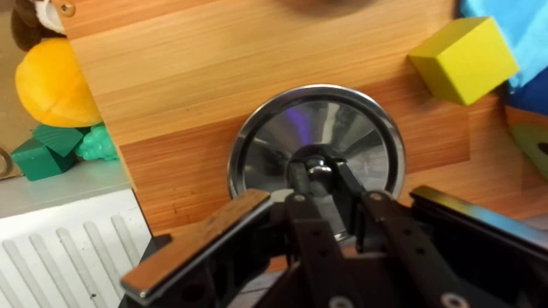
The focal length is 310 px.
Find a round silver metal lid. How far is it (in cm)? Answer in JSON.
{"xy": [318, 114], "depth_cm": 16.8}
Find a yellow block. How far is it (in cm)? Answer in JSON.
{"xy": [463, 61], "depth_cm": 14.1}
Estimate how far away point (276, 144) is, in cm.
17.4
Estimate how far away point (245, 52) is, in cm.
16.2
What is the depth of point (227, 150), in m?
0.18
